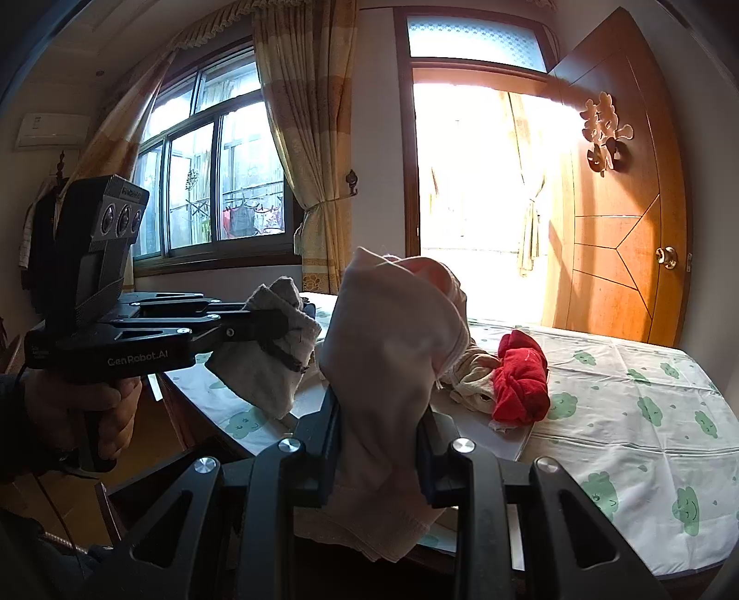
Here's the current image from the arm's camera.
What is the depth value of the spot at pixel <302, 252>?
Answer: 1288 mm, roughly.
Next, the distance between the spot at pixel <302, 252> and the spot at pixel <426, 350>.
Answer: 1282 mm
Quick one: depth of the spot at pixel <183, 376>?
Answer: 398 mm or so.
